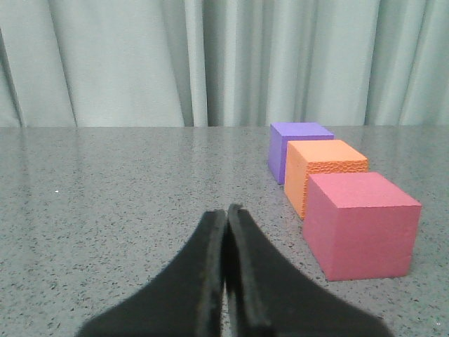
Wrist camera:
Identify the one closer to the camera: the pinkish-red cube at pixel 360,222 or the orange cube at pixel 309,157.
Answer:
When the pinkish-red cube at pixel 360,222 and the orange cube at pixel 309,157 are compared by distance to the camera, the closer is the pinkish-red cube.
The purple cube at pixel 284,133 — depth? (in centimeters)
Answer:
Looking through the camera, the purple cube at pixel 284,133 is about 39.6 centimeters away.
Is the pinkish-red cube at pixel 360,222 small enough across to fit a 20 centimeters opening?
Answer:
Yes.
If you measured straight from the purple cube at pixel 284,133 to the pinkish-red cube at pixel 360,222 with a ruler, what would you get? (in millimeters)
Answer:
The 3D distance between the purple cube at pixel 284,133 and the pinkish-red cube at pixel 360,222 comes to 179 millimeters.
